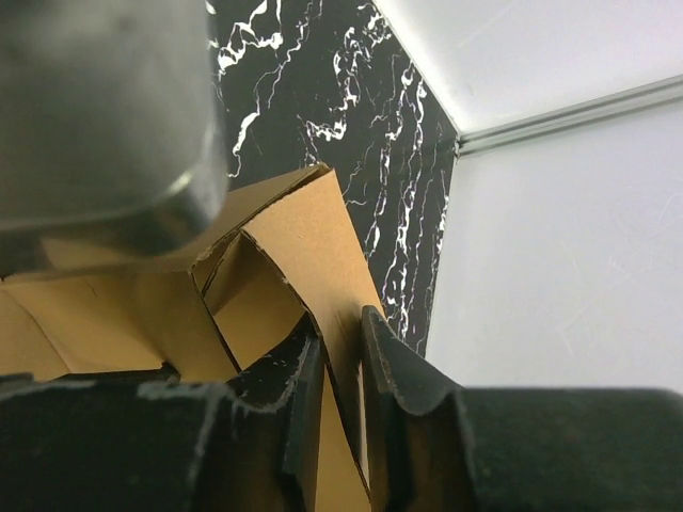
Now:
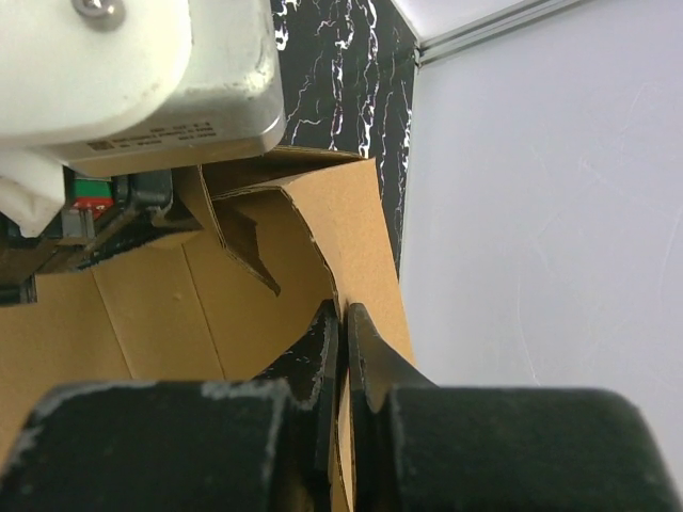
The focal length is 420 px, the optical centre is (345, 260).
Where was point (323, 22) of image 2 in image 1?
[377, 117]
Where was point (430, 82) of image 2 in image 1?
[467, 173]
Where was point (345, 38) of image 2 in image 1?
[394, 131]
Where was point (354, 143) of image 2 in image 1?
[394, 224]
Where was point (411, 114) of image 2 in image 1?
[448, 200]
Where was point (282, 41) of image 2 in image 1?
[340, 131]
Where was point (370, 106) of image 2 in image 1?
[412, 191]
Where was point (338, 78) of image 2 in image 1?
[386, 165]
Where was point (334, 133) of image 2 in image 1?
[377, 214]
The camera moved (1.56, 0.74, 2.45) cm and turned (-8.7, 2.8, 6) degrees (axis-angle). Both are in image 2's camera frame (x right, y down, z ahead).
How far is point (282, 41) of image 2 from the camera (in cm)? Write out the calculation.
In image 1: (340, 131)
Lens distortion: small
Without the rotation = (340, 131) rotated by (8.7, -2.8, -6) degrees = (301, 59)
Shift in x = 301 − 282 = 19 px
Pixels from centre = 301 − 345 = -44 px
Depth = (focal length × move right − pixels from centre × move ahead) / shift = (420 × 1.56 − (-44) × 2.45) / 19 = (655.2 − (-107.8)) / 19 = 763 / 19 = 40.2 cm
